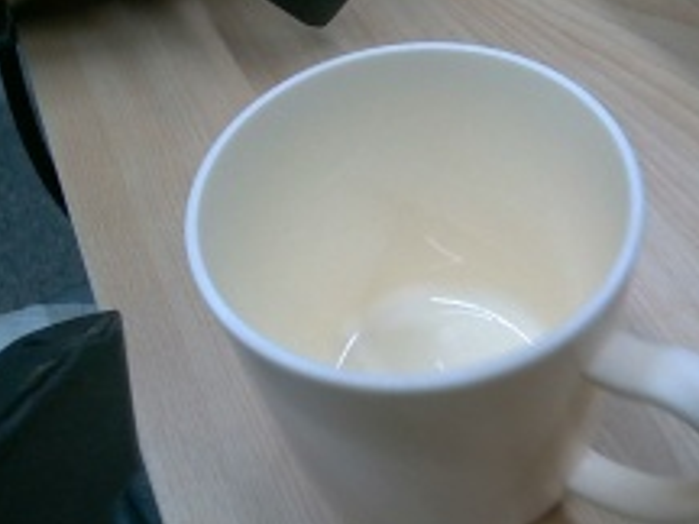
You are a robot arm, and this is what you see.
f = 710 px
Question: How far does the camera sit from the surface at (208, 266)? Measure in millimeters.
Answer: The camera is 129 millimeters from the surface at (208, 266).

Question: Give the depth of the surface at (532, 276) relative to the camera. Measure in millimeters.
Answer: I'd say 182 millimeters.

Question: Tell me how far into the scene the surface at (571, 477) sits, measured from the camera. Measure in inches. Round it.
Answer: Approximately 6 inches.

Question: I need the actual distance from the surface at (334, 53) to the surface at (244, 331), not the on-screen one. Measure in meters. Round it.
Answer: Best guess: 0.22 meters.

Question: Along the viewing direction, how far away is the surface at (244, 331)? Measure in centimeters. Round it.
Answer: Around 11 centimeters.

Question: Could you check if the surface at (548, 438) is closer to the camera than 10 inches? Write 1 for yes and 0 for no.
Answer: 1

